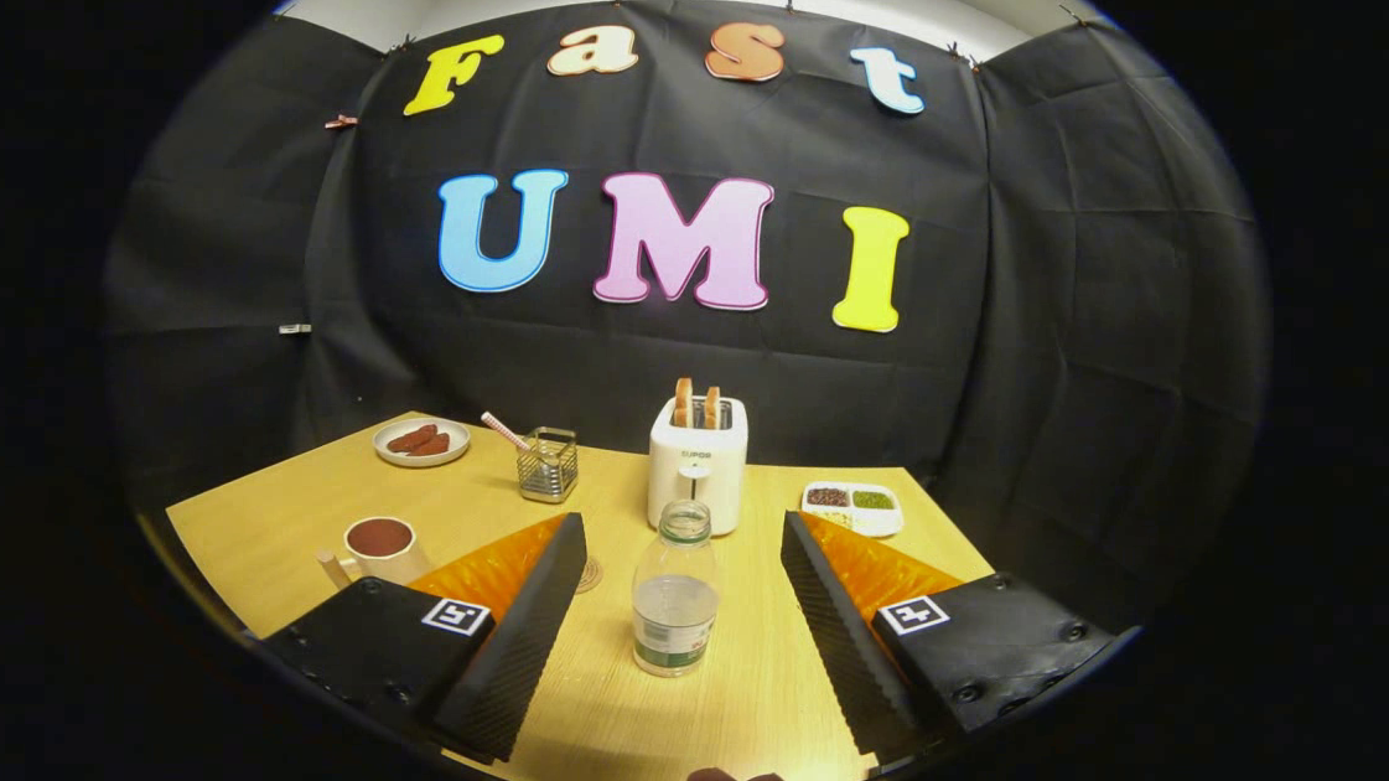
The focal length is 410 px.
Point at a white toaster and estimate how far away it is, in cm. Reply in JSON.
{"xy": [698, 456], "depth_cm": 45.9}
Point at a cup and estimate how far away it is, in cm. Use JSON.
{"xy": [389, 558], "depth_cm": 22.7}
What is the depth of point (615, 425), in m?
0.829
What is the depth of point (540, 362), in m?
0.815
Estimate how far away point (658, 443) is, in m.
0.473
